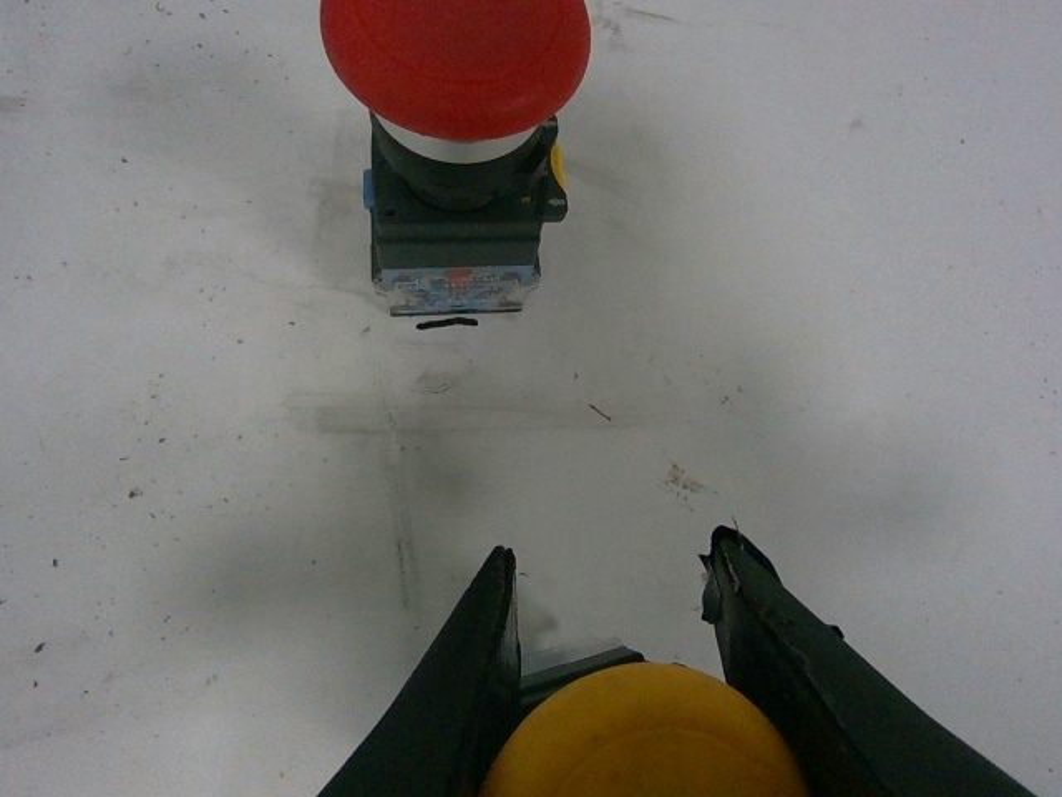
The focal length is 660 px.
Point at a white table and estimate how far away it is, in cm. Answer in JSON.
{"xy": [830, 251], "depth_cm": 18.6}
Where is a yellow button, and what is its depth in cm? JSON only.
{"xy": [641, 739], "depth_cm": 6.8}
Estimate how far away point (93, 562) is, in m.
0.140
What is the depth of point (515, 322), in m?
0.168
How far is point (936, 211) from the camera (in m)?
0.195
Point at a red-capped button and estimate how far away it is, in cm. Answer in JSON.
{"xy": [455, 68], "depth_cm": 9.1}
